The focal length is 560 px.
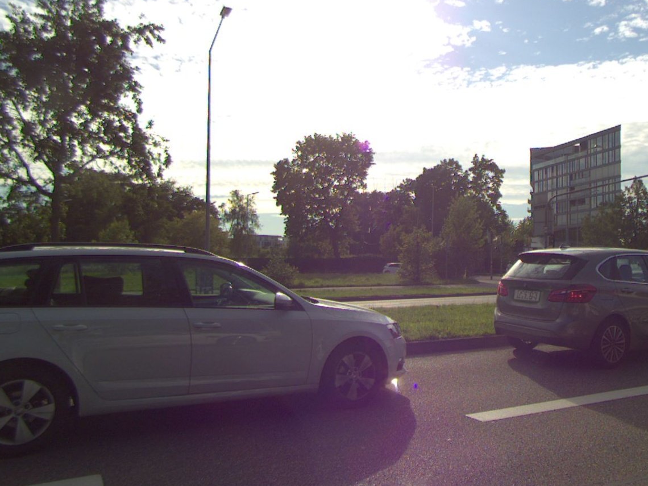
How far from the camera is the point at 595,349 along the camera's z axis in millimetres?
6843

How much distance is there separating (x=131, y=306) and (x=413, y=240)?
3221cm

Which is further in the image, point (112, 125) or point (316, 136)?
point (316, 136)

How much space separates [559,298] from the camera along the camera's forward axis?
692 centimetres

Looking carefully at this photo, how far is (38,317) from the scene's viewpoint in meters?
4.30

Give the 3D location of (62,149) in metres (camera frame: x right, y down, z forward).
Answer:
(-9.64, -3.34, 22.24)

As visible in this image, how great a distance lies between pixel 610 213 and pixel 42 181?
240 feet

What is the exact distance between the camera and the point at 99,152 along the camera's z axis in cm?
2122

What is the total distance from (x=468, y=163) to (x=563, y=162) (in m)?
32.3

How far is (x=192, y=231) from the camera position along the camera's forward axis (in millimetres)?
80785

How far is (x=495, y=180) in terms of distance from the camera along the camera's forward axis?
74525 mm

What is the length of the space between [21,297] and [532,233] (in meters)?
31.1

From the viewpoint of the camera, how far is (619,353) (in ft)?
24.8

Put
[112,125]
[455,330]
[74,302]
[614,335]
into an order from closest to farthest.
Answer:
[74,302]
[614,335]
[455,330]
[112,125]

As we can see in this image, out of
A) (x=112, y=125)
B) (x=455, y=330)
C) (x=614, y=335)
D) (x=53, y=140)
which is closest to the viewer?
(x=614, y=335)

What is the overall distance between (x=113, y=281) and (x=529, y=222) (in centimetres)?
3208

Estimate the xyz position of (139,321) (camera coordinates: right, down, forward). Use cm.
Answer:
(-141, 59, 454)

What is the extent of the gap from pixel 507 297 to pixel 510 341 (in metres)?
1.04

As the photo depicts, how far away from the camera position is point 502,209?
233 ft

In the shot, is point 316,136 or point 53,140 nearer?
point 53,140

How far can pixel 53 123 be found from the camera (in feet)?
73.6

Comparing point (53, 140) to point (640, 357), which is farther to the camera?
point (53, 140)

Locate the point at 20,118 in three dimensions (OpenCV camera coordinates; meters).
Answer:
(-10.01, -3.98, 20.07)
